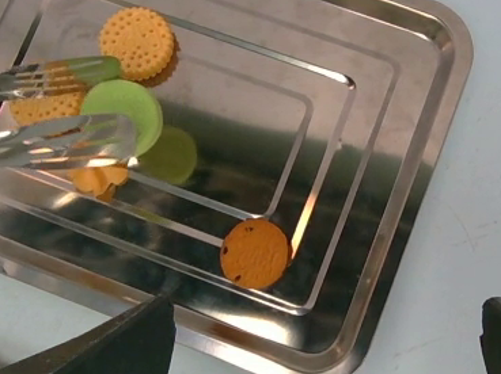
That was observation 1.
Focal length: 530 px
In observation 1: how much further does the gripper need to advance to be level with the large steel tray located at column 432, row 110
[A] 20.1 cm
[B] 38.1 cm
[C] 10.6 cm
[A]
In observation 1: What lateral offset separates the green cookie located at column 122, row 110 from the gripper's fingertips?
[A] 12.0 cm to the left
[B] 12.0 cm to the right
[A]
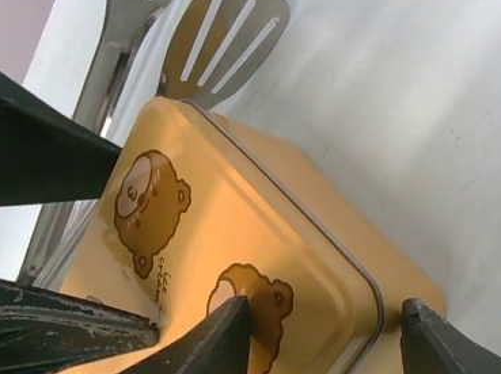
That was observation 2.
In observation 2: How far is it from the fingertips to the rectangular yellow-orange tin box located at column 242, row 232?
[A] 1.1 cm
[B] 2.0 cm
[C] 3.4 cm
[C]
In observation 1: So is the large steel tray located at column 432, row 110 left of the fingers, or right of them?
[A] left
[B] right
[B]
